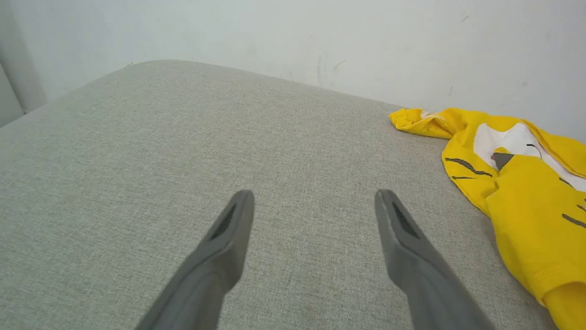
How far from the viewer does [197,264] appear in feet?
0.247

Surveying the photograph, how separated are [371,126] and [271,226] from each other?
19.3cm

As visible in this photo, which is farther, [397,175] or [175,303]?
[397,175]

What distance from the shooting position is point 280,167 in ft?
0.873

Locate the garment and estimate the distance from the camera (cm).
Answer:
(557, 206), 18.6 cm

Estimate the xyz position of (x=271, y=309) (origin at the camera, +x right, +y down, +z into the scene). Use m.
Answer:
(-0.012, 0.083, 0.178)

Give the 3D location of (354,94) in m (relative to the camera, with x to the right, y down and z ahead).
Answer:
(0.126, -0.146, 0.610)

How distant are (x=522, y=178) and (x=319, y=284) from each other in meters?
0.175

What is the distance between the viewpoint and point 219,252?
79 millimetres

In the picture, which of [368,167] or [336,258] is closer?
[336,258]

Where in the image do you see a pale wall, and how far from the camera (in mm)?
(302, 6), 543 mm

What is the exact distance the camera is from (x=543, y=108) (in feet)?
1.715

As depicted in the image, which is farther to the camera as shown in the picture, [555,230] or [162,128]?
[162,128]

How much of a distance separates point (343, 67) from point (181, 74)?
0.995 feet

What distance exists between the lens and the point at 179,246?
0.674ft

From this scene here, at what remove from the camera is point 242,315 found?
0.176m

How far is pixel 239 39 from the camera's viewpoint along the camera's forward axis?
2.010 ft

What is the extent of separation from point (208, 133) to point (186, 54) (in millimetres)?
438

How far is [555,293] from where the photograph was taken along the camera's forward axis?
0.158 m
